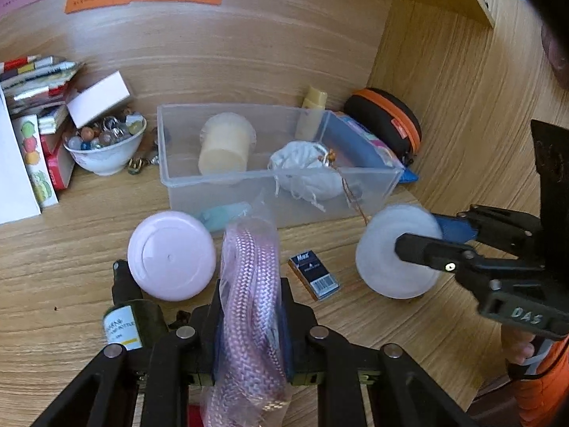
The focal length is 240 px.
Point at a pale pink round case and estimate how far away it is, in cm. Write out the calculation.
Pixel: (171, 260)
Edge pixels: (157, 213), (186, 299)
Size in the image = √((186 - 157)² + (299 - 213)²) = 91 px
Real size ≈ 5.9 cm
Depth = focal length × real size / size in the image = 240 × 5.9 / 91 = 15.6 cm
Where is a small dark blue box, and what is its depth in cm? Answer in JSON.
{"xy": [313, 276], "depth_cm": 20.4}
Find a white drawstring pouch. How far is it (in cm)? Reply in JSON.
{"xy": [307, 171], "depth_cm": 19.6}
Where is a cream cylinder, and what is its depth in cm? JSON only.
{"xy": [224, 145], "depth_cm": 23.8}
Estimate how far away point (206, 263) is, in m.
0.15
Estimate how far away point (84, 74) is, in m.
0.21
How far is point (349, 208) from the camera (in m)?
0.27
